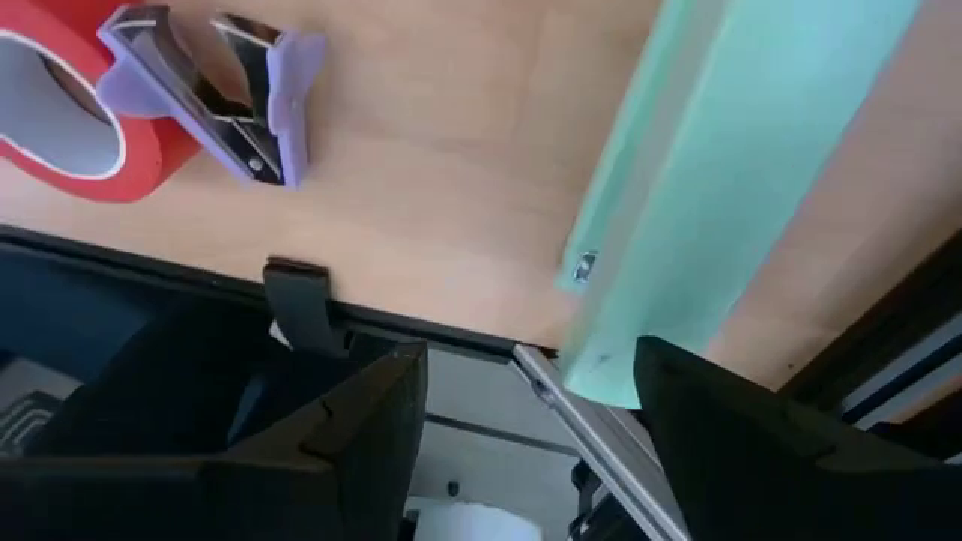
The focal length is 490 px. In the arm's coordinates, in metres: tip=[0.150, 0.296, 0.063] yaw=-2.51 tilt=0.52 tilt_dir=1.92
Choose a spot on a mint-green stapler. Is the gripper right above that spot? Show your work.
Mint-green stapler: at (738, 166)
Where the gripper would land: (550, 178)
Gap right in the image ≈ 0.031 m
Gap up in the image ≈ 0.043 m
Image right, in the arm's axes = (cos(yaw), sin(yaw)) = (cos(-2.51), sin(-2.51)) = (-0.807, -0.590)
Image up, in the arm's axes = (-sin(yaw), cos(yaw)) = (0.590, -0.807)
Move = gap right × image right + gap up × image up = 0.031 × (-0.807, -0.590) + 0.043 × (0.590, -0.807) = (0.000, -0.053) m
Target = tip + move = (0.150, 0.296) + (0.000, -0.053) = (0.150, 0.243) m
Length of the move = √(0.000² + (-0.053)²) = 0.053 m
Lined up (within 0.02 m)? 0.053 ≥ 0.02, so no
